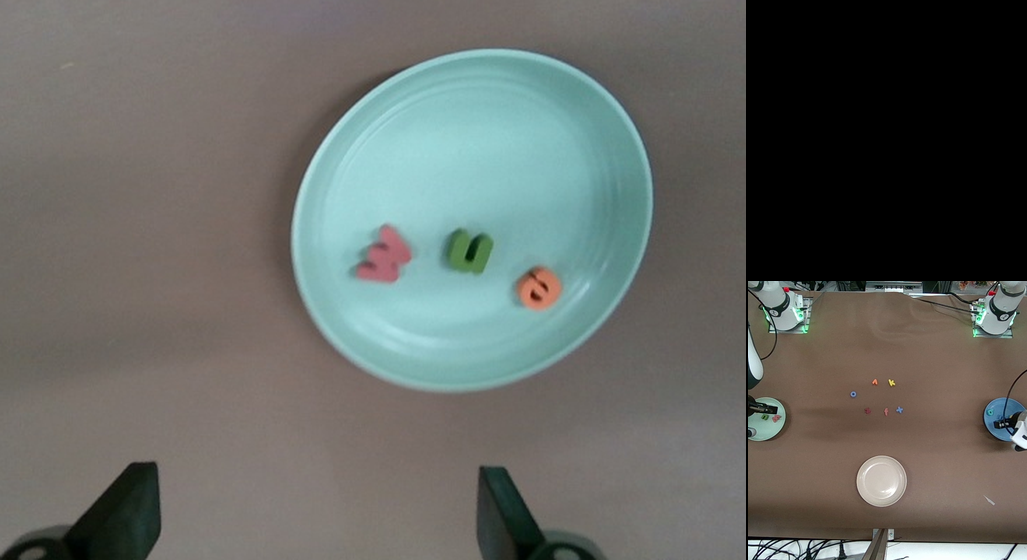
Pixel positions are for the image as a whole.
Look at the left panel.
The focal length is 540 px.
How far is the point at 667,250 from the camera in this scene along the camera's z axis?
0.340 metres

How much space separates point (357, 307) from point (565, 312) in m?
0.130

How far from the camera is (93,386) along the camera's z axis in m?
0.346

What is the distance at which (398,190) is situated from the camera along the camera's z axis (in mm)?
304

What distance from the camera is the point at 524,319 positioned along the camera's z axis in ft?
1.138

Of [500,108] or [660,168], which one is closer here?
[500,108]

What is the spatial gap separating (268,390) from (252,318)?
5.6cm

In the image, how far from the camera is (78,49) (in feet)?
0.857

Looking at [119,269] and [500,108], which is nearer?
[500,108]

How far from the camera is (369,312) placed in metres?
0.333

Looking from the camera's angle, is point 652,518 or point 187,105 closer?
point 187,105

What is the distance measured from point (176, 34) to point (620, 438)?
0.396 metres

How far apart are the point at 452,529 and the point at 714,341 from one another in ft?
0.791

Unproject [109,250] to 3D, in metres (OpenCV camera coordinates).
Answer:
(-0.152, -0.017, 0.307)

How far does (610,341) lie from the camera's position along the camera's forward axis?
36.7 cm

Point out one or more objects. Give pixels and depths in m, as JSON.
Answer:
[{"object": "round pale mint-green shallow plate", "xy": [474, 111], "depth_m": 0.287}]

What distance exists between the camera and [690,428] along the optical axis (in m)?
0.409

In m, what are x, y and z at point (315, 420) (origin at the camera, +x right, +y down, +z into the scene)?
(-0.040, 0.098, 0.375)
